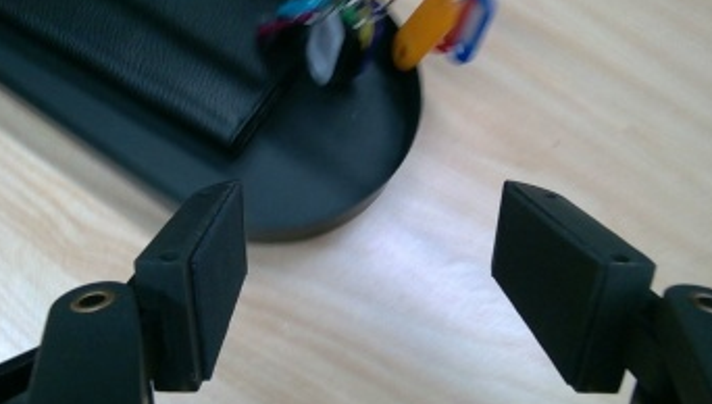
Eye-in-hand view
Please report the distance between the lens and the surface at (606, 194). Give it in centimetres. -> 26.4 centimetres.
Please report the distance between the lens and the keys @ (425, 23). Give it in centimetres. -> 22.6 centimetres.
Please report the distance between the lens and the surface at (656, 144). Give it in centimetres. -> 28.4 centimetres.
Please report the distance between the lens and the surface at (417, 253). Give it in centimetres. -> 23.0 centimetres.
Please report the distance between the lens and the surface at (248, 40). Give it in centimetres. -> 23.3 centimetres.
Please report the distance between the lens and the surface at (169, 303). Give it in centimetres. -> 7.0 centimetres.
